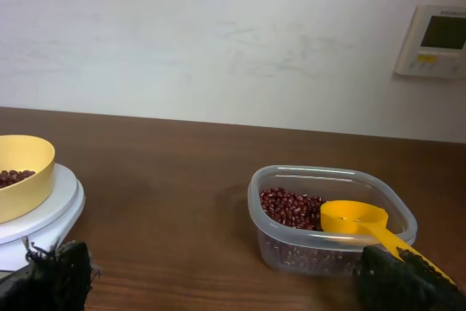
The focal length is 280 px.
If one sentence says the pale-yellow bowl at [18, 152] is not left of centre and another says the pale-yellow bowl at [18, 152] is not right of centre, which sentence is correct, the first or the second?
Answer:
the second
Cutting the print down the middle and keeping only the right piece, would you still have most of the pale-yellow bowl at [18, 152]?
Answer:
no
